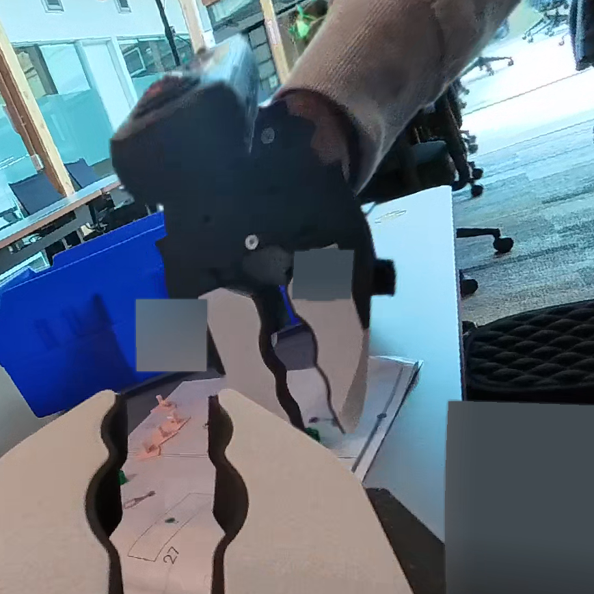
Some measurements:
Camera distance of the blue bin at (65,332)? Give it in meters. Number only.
0.386
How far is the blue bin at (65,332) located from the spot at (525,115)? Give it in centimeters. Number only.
480.0
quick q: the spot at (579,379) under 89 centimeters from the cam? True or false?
true
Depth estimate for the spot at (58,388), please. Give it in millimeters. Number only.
396
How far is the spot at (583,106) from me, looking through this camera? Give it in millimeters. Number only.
4353
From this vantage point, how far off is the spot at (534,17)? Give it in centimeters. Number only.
639.0
